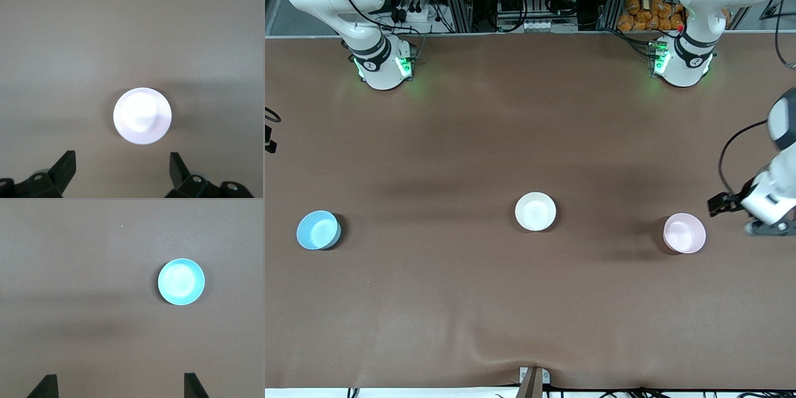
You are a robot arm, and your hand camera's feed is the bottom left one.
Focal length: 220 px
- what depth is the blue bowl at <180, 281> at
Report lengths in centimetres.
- I'd estimate 58.5 cm.
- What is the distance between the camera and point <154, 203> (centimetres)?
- The depth is 56.3 cm.
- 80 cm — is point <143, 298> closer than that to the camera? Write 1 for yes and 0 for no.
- 1
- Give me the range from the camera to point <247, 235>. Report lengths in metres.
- 0.563 m.
